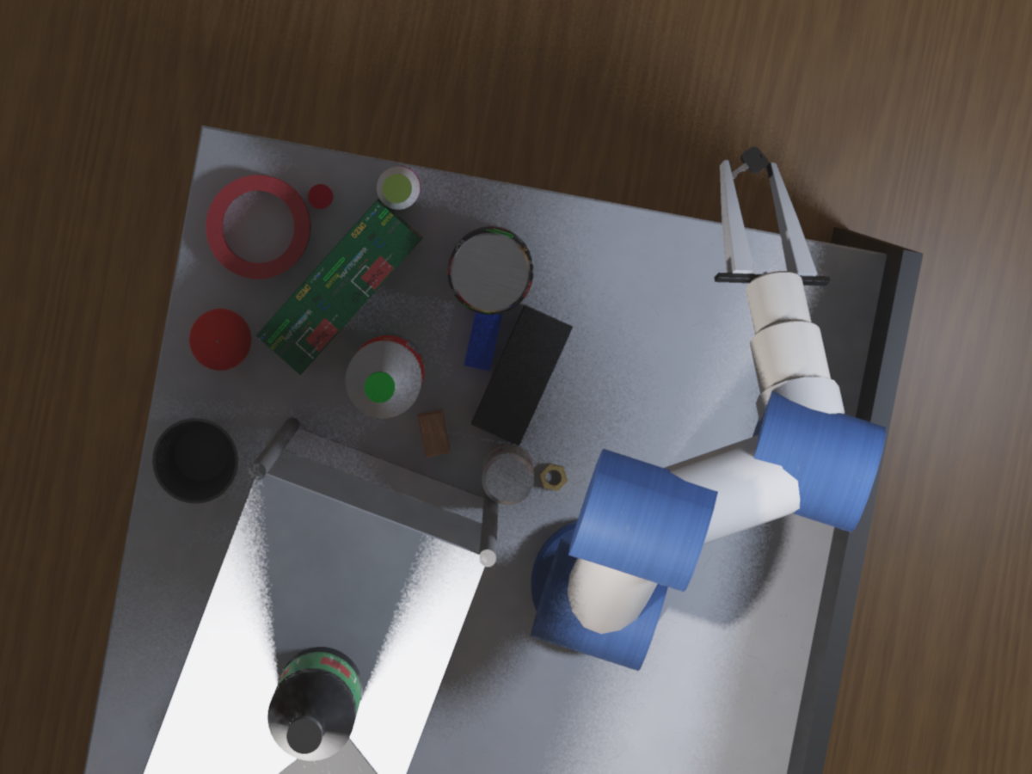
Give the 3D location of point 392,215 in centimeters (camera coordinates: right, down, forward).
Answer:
(-12.6, -17.5, 427.7)

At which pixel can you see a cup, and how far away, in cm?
(195, 460), 438.4 cm

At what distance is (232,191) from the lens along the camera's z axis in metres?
4.35

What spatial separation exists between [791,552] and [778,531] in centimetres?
2.6

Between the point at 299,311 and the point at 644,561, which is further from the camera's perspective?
the point at 299,311

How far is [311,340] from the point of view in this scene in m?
4.29

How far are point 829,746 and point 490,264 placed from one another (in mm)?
1168

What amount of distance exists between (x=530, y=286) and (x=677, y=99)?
36.08 inches

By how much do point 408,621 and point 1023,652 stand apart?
60.77 inches

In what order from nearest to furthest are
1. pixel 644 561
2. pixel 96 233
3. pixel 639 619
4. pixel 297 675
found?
pixel 297 675 → pixel 644 561 → pixel 639 619 → pixel 96 233

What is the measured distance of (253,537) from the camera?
3.80 m

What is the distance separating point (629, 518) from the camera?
388.3 centimetres

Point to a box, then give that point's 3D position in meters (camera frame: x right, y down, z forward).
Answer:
(521, 375), at (0.006, -0.012, 4.341)

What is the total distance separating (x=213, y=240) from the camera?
171.23 inches

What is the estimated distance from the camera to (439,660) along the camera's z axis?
3.81m

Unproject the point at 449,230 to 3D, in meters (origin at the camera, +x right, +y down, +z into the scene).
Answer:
(-0.070, -0.164, 4.373)

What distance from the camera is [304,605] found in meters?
3.80

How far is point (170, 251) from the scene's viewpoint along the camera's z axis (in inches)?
202.01

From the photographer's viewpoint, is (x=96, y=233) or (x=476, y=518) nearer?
(x=476, y=518)
